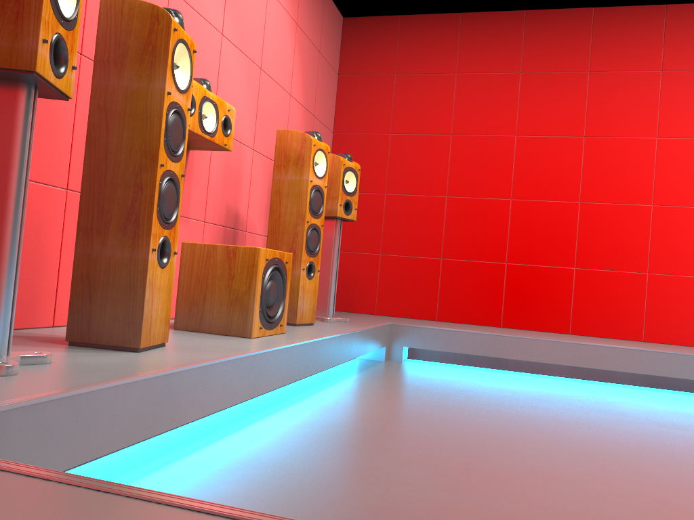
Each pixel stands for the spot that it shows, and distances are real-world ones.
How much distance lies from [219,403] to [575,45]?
4117 mm

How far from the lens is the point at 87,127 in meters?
1.77

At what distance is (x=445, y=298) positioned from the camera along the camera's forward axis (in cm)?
476

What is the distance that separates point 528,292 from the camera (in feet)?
15.1

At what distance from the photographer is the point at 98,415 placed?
4.03ft

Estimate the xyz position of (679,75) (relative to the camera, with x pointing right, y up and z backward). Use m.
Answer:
(2.43, 1.35, -4.40)

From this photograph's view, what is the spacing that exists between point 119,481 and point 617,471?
4.67ft

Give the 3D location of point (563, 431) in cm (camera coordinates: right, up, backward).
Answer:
(83, -66, -231)

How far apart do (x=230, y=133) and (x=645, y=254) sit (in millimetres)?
3181

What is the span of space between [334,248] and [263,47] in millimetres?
1308

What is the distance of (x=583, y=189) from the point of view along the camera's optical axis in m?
4.53

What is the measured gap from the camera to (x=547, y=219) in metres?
4.59

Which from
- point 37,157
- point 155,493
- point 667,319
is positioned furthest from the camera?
point 667,319

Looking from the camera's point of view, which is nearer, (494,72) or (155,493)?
(155,493)

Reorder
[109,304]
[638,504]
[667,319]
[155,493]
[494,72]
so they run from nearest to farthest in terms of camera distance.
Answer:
[155,493] → [638,504] → [109,304] → [667,319] → [494,72]

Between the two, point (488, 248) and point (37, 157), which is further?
point (488, 248)

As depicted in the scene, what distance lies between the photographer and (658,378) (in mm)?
3778

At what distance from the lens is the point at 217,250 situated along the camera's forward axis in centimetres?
241

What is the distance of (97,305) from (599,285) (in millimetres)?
3761

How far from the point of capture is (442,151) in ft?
15.9

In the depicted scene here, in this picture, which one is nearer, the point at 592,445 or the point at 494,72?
the point at 592,445

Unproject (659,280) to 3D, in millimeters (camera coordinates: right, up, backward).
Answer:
(2262, -150, -4355)

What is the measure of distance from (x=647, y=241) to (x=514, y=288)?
1006mm
